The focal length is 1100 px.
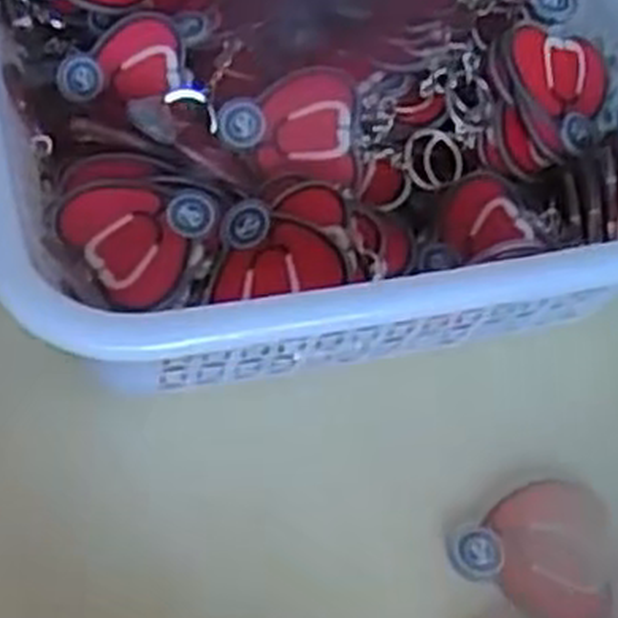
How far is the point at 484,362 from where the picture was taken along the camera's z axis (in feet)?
1.381

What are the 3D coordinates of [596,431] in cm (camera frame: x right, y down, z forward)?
(10.4, 4.4, 41.4)

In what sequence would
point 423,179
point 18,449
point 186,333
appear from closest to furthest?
point 186,333 < point 18,449 < point 423,179

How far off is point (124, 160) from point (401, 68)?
4.40 inches

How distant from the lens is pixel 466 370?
41.7 centimetres

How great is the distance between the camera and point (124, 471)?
1.240 ft

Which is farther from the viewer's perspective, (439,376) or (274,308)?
(439,376)

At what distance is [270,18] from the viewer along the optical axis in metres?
0.434

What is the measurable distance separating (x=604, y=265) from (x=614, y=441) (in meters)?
0.085

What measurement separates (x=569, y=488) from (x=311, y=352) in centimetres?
10.3

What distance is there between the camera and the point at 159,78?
0.429 metres

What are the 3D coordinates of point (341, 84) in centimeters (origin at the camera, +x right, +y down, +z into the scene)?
(1.3, -8.6, 41.5)

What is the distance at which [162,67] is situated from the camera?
42.8 centimetres

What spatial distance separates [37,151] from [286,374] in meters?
0.135

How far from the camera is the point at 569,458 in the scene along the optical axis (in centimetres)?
40.7

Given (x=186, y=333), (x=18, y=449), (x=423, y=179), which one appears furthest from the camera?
(x=423, y=179)

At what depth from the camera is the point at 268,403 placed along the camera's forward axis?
396 mm

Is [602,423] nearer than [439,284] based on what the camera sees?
No

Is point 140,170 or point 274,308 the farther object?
point 140,170

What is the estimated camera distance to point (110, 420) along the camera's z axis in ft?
1.264

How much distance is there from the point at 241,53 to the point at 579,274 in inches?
6.62

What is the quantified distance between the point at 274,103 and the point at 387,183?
52 millimetres

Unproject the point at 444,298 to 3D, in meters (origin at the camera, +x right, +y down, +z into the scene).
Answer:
(0.041, -0.004, 0.341)
